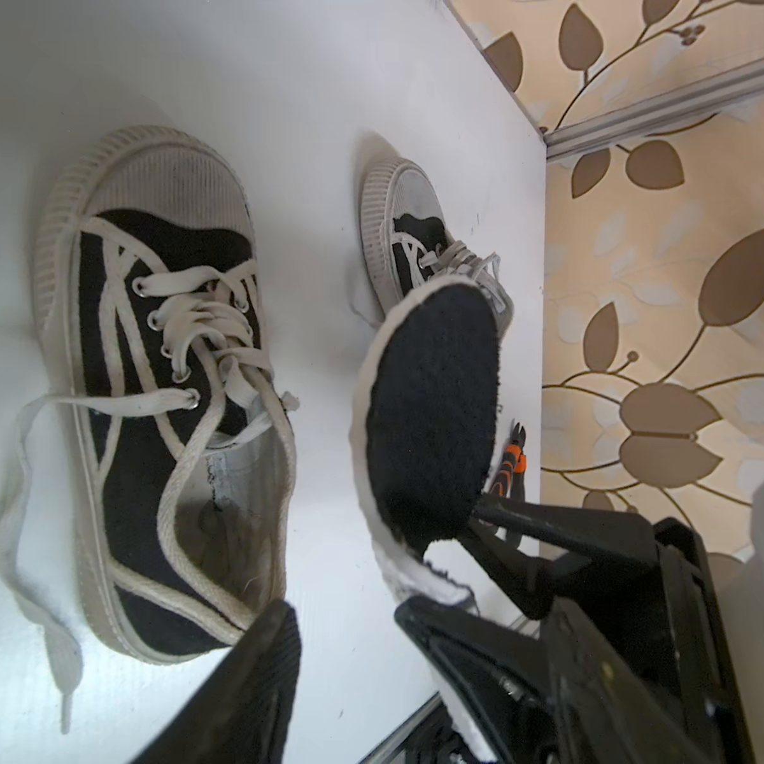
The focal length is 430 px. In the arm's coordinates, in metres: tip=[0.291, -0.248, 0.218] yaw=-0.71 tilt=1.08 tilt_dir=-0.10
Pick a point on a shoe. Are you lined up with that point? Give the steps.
Shoe: at (165, 396)
Where the gripper would land if lowered straight down: (129, 527)
Offset right in the picture ≈ 0.006 m
Offset up in the picture ≈ 0.050 m
Picture right, in the arm's axes = (cos(yaw), sin(yaw)) = (cos(-0.71), sin(-0.71)) = (0.758, -0.652)
Picture up, in the arm's axes = (-sin(yaw), cos(yaw)) = (0.652, 0.758)
Move = offset right · picture right + offset up · picture up = 0.006 · (0.758, -0.652) + 0.050 · (0.652, 0.758) = (0.037, 0.034) m
Goal = tip + move = (0.291, -0.248) + (0.037, 0.034) = (0.328, -0.214) m
Distance to move = √(0.037² + 0.034²) = 0.050 m
Lined up (within 0.02 m)? 0.050 ≥ 0.02, so no
